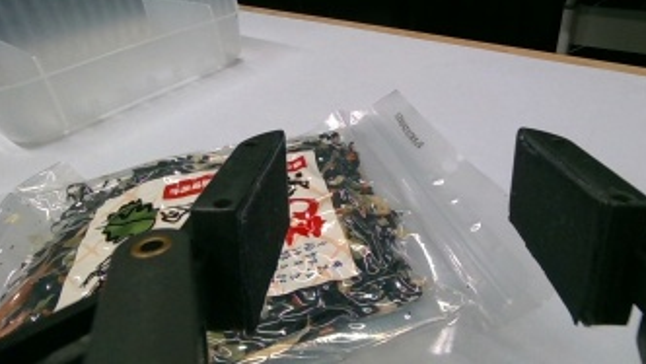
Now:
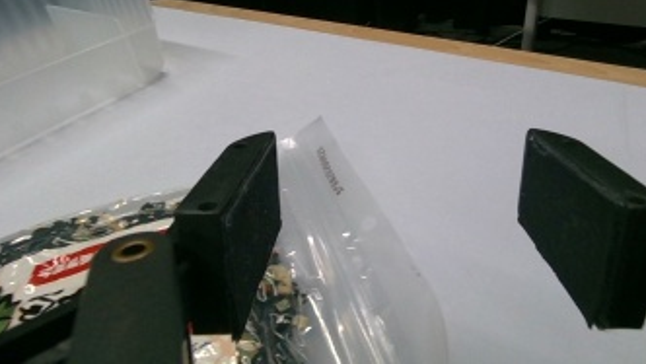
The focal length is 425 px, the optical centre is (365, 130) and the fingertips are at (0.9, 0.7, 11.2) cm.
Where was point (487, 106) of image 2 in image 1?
[542, 93]
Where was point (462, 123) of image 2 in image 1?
[520, 104]
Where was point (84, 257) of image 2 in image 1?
[205, 181]
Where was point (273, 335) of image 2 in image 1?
[379, 239]
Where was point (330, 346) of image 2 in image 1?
[431, 250]
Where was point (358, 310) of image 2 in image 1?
[453, 227]
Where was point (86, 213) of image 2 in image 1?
[198, 153]
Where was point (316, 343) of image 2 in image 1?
[415, 250]
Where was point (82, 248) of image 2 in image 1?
[202, 175]
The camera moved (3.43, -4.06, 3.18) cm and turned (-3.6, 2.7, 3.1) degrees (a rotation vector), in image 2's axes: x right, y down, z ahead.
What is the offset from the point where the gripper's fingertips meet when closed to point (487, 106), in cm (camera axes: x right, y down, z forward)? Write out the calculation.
In image 1: (542, 93)
Lens distortion: small
Without the rotation = (542, 93) rotated by (3.6, -2.7, -3.1) degrees = (517, 58)
Parallax in y = 58 - 106 = -48 px
Pixels from centre = 58 - 130 = -72 px
Depth = (focal length * move down - pixels from centre * move ahead) / parallax = (425 * (-4.06) - (-72) * 3.18) / (-48) = (-1725.5 - (-228.96)) / (-48) = -1496.54 / (-48) = 31.2 cm
Right of the camera = (x - centre x) * depth / focal length = (487 - 365) * 31.2 / 425 = 9.0 cm
Down from the camera = (y - centre y) * depth / focal length = (106 - 130) * 31.2 / 425 = -1.8 cm
From the fingertips = (right, down, depth) - fingertips = (9.0, -1.8, 31.2) - (0.9, 0.7, 11.2) = (8.1, -2.5, 20.0) cm
Would closing now pinch that exact spot? no
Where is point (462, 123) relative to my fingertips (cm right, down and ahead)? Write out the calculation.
In image 1: (520, 104)
Lens distortion: small
Without the rotation = (520, 104) rotated by (3.6, -2.7, -3.1) degrees = (496, 70)
Parallax in y = 70 - 123 = -53 px
Pixels from centre = 70 - 130 = -60 px
Depth = (focal length * move down - pixels from centre * move ahead) / parallax = (425 * (-4.06) - (-60) * 3.18) / (-53) = (-1725.5 - (-190.8)) / (-53) = -1534.7 / (-53) = 29.0 cm
Right of the camera = (x - centre x) * depth / focal length = (462 - 365) * 29.0 / 425 = 6.6 cm
Down from the camera = (y - centre y) * depth / focal length = (123 - 130) * 29.0 / 425 = -0.5 cm
From the fingertips = (right, down, depth) - fingertips = (6.6, -0.5, 29.0) - (0.9, 0.7, 11.2) = (5.7, -1.2, 17.8) cm
Would closing now pinch that exact spot? no
